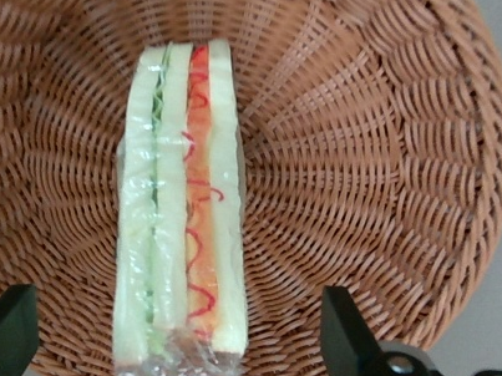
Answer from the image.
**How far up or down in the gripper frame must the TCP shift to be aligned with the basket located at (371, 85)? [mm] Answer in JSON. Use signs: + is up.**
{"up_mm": 64}

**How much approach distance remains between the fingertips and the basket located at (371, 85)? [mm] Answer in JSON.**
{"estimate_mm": 108}

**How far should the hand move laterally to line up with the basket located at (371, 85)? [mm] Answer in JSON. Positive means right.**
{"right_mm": 95}

